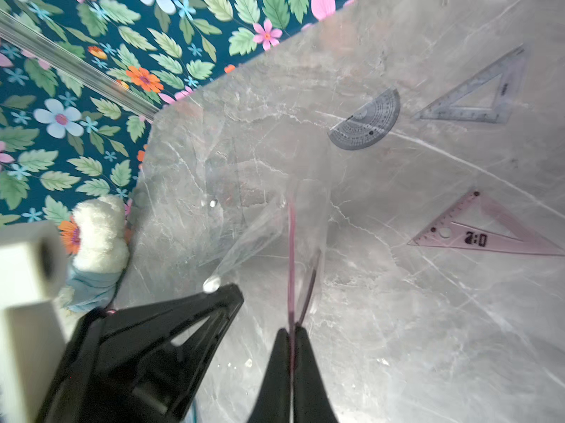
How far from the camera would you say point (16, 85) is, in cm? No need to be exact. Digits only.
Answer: 53
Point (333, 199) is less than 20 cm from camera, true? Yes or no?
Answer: No.
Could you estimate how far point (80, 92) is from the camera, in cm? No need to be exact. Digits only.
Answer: 63
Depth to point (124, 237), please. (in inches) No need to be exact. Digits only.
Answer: 23
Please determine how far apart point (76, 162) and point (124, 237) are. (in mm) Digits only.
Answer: 233
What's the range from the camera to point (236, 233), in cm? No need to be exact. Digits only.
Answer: 39
